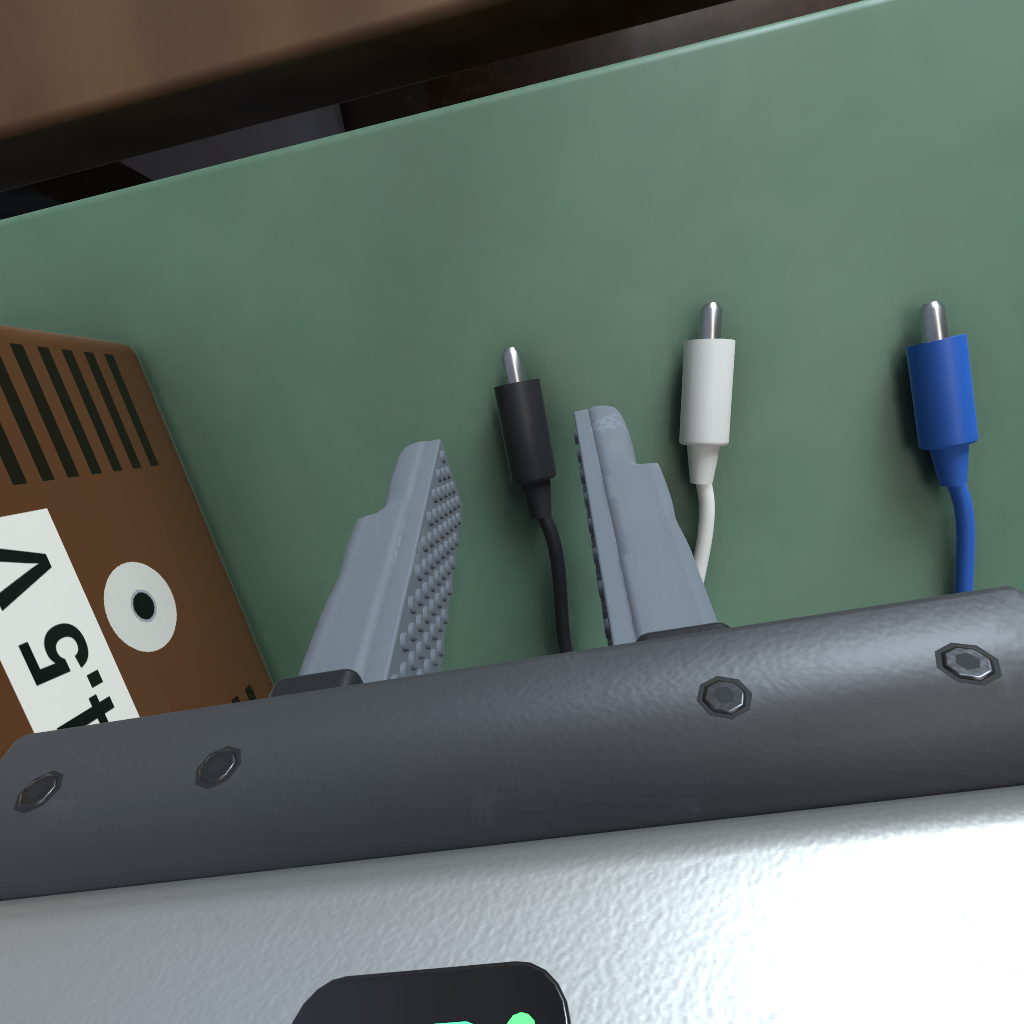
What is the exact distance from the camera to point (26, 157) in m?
0.190

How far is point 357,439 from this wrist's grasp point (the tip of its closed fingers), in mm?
53

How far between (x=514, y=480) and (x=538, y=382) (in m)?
0.026

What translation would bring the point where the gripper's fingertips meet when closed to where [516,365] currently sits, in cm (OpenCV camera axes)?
(0.0, -2.6, 1.1)

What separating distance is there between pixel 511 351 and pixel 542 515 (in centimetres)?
4.3

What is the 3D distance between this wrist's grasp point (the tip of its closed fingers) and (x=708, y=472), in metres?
0.051

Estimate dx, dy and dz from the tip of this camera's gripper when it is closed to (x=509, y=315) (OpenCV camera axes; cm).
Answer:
(-0.1, -4.0, 1.8)

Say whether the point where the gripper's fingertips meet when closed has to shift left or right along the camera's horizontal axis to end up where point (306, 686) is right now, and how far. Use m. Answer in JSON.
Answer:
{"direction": "left", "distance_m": 0.028}

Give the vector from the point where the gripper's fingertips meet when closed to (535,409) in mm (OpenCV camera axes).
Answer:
(5, -14, 10)

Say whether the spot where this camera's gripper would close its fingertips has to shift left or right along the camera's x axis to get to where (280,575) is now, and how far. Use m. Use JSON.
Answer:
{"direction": "left", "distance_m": 0.070}

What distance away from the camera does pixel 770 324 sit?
0.164 m

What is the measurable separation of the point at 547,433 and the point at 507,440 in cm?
1.1

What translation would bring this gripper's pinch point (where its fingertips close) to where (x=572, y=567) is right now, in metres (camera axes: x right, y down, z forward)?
(0.016, 0.028, 0.027)

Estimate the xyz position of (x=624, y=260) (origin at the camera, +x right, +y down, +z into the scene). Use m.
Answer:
(0.029, -0.065, 0.165)

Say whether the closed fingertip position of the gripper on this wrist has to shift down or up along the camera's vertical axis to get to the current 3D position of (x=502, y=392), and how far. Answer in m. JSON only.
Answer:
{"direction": "up", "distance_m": 0.018}

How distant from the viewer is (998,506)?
166mm

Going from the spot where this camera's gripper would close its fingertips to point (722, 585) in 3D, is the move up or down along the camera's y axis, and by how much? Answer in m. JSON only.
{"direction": "down", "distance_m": 0.033}

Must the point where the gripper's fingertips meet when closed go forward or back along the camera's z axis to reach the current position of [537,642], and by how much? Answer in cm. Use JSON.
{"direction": "forward", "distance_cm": 3.2}

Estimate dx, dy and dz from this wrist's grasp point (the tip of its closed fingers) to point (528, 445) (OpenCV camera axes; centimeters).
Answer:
(0.3, -0.5, 1.1)

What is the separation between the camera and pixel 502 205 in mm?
166
